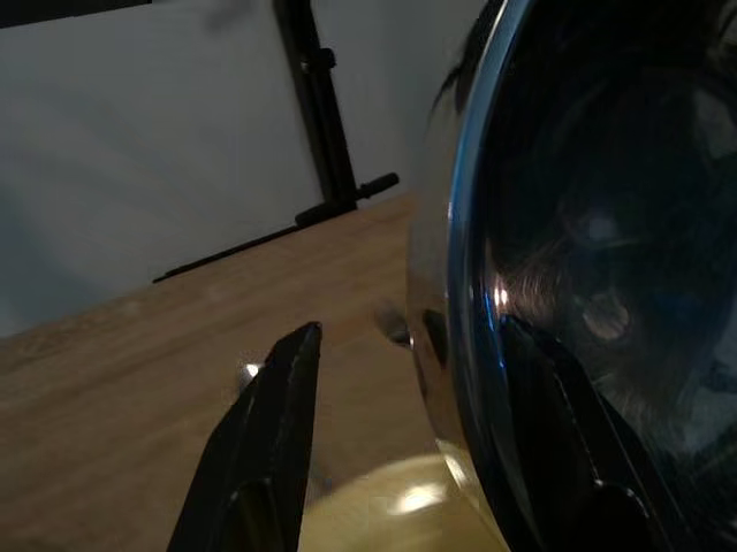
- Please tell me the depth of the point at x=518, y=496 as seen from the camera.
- 8.0 centimetres
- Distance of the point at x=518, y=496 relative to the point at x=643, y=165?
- 9.8 centimetres
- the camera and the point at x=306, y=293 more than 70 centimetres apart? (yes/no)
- no
